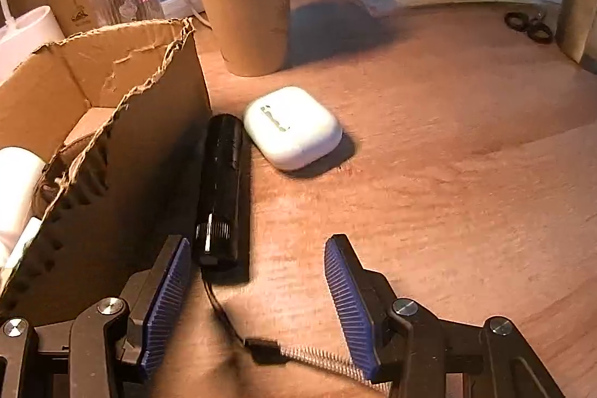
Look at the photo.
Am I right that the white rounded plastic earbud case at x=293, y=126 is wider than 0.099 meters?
no

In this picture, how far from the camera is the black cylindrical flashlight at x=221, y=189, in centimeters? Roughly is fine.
16 centimeters

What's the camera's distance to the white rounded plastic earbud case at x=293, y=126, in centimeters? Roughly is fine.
17 centimeters

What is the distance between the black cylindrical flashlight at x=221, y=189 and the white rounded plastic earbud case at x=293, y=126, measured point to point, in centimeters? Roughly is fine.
5 centimeters

